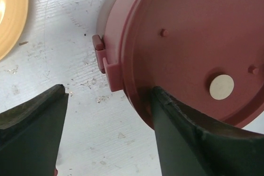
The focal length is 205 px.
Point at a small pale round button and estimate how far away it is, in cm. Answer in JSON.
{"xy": [221, 87], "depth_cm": 15.6}
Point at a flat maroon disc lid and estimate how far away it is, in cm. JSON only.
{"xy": [208, 21], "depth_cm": 14.7}
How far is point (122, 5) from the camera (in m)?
0.155
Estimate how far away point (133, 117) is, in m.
0.345
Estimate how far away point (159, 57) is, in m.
0.145
